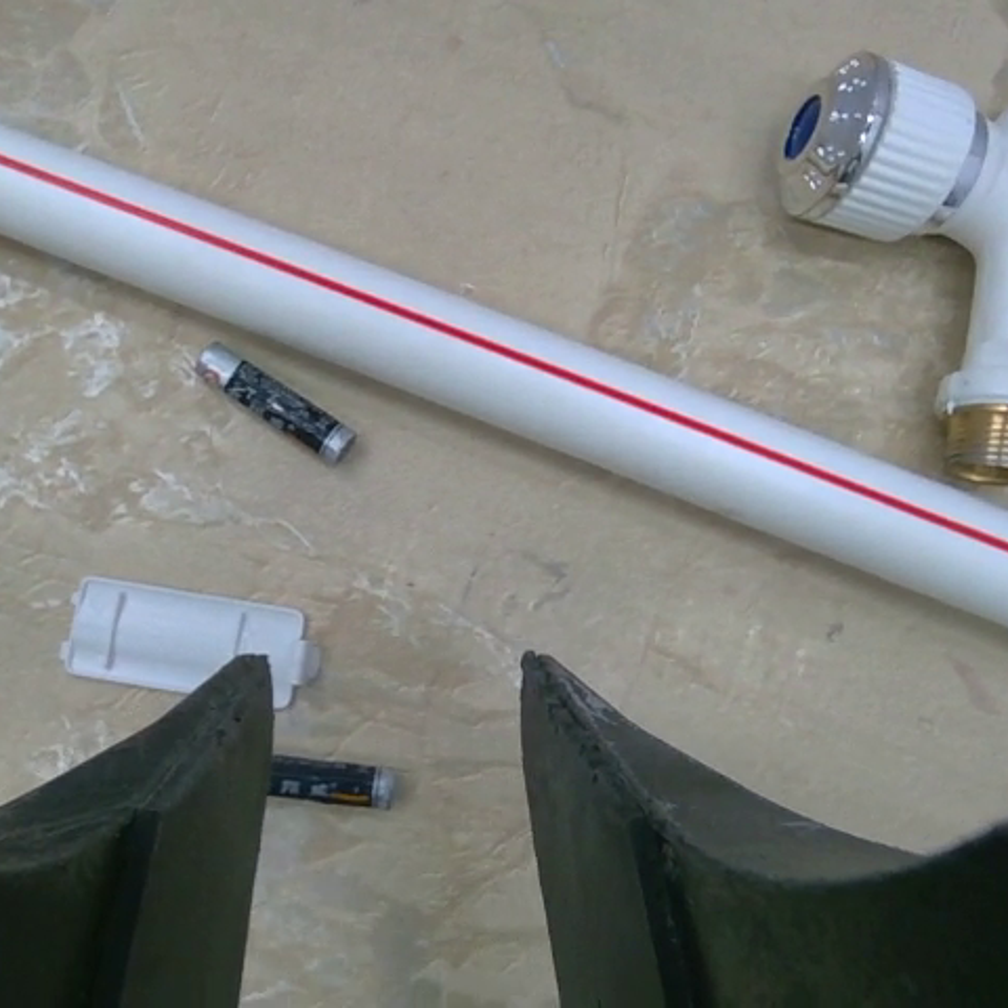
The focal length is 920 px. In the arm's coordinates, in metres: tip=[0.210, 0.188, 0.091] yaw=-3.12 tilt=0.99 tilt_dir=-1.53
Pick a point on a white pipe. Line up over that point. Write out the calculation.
White pipe: pixel (408, 334)
Spot straight below the gripper: (411, 678)
Error right in the image ≈ 0.001 m
Error up in the image ≈ 0.076 m
Image right, in the arm's axes = (cos(yaw), sin(yaw)) = (cos(-3.12), sin(-3.12)) = (-1.000, -0.022)
Image up, in the arm's axes = (-sin(yaw), cos(yaw)) = (0.022, -1.000)
Move = error right × image right + error up × image up = 0.001 × (-1.000, -0.022) + 0.076 × (0.022, -1.000) = (0.001, -0.076) m
Target = tip + move = (0.210, 0.188) + (0.001, -0.076) = (0.211, 0.112) m
Length of the move = √(0.001² + (-0.076)²) = 0.076 m
Already lined up (within 0.02 m)? 0.076 ≥ 0.02, so no
